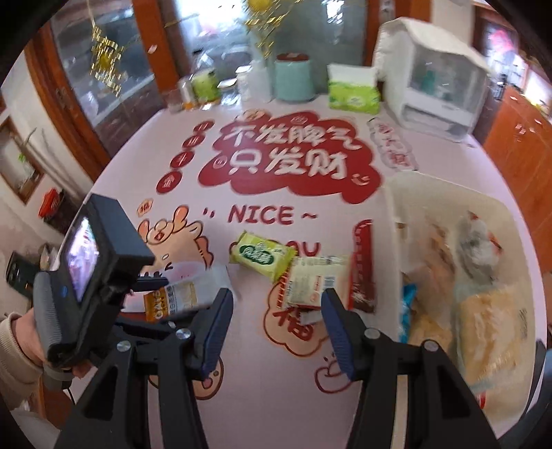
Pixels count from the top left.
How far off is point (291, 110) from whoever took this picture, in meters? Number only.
0.461
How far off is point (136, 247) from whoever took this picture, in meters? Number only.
0.114
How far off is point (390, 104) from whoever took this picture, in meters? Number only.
0.412
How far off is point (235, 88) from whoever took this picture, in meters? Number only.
0.490
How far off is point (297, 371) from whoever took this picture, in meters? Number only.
0.189
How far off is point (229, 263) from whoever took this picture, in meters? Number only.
0.252
